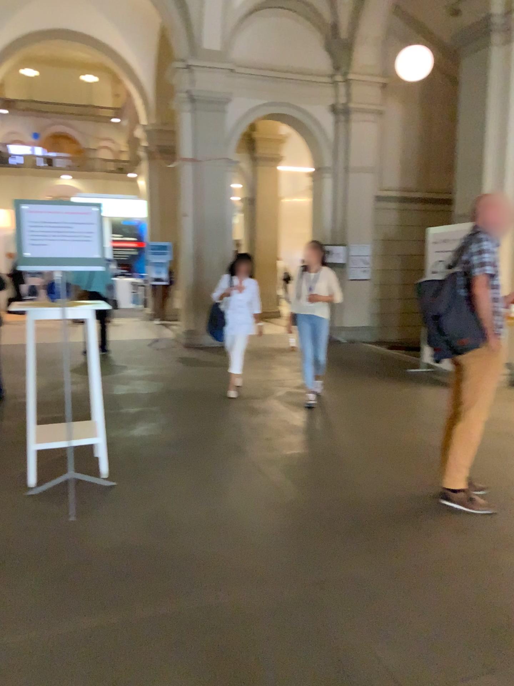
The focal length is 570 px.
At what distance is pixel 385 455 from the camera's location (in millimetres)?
4285

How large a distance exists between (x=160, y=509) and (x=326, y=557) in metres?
1.07

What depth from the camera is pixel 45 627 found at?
2.29m

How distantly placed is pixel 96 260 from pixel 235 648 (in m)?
2.24

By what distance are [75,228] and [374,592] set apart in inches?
99.3

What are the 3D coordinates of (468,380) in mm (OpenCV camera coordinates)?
(1246, 234, 3357)

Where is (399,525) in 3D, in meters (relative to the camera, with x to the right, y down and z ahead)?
(0.79, 1.03, 3.18)

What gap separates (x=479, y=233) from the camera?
3369 mm

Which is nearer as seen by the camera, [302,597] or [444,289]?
[302,597]

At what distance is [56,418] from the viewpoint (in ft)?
14.8

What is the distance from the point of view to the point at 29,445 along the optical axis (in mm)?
3625

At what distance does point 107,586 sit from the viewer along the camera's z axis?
2562 millimetres

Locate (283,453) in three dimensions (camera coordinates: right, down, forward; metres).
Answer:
(0.20, 0.86, 4.36)

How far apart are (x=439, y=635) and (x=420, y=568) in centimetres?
50

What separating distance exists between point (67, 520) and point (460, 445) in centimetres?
236

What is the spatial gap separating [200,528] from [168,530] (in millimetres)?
175

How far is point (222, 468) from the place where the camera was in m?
4.02

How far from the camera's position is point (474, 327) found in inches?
127

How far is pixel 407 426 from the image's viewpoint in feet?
16.4
